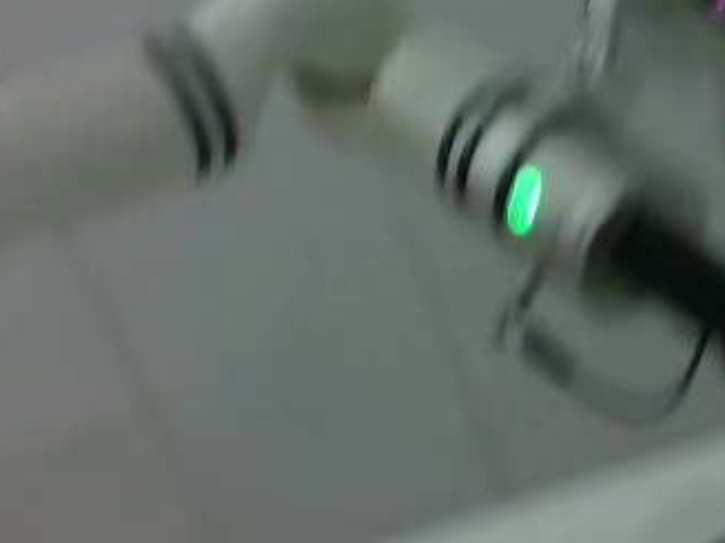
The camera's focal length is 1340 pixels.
What's the depth to the surface at (191, 517)? I need it in feet.
5.4
Checking: how far is the surface at (655, 118) from the surface at (353, 65)? I need it in feet.
3.1
The surface at (300, 173) is less than 9 ft from camera, true?
yes
